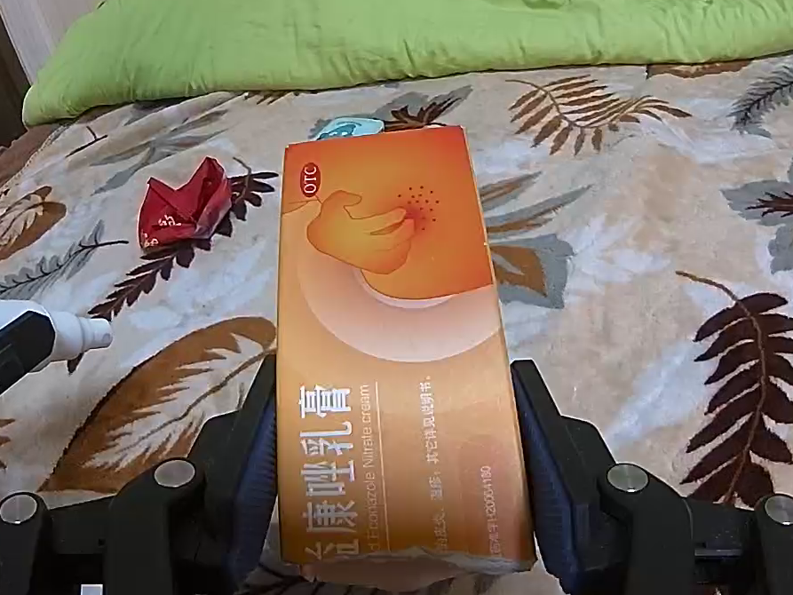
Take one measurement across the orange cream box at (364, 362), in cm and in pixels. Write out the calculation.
Real size ≈ 4.4 cm
Opposite edges: (277, 373), (504, 346)
Size in pixels = √((504 − 277)² + (373 − 346)²) = 229 px
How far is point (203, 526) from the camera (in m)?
0.070
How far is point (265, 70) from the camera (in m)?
0.587
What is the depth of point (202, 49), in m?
0.603
